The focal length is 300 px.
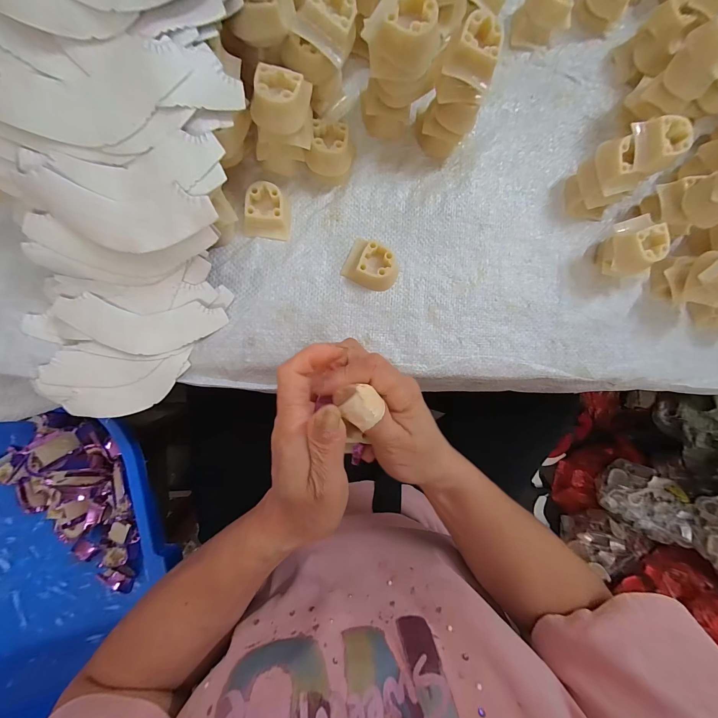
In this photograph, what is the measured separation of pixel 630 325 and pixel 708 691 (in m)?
0.263

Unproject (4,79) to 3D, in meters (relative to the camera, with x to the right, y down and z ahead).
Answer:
(-0.198, -0.156, 0.169)

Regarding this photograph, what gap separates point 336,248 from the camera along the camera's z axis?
269mm

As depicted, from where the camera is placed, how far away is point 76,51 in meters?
0.167

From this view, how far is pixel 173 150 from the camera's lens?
0.185 meters

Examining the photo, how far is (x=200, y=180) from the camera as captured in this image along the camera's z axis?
0.624ft

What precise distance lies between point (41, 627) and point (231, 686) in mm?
542

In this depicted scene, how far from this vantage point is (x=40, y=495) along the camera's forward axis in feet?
1.407

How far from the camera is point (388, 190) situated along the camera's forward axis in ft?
0.904

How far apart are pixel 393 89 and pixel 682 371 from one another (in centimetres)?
37.8

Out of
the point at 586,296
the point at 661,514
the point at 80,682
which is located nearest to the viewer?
the point at 80,682

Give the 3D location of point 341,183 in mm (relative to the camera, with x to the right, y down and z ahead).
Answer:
(-16, -159, 274)

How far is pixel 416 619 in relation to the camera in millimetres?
204

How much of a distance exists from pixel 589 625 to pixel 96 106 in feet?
1.481

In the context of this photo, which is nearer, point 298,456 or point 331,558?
point 298,456

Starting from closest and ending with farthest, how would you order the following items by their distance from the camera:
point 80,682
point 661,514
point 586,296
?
point 80,682, point 586,296, point 661,514

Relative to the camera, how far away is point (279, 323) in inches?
10.17

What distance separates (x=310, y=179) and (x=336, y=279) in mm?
93

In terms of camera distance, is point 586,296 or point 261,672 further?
point 586,296

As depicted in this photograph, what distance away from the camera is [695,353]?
30.4 cm

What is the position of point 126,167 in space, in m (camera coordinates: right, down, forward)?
(-0.145, -0.119, 0.188)

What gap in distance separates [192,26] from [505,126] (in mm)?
268

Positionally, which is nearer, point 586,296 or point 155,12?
point 155,12
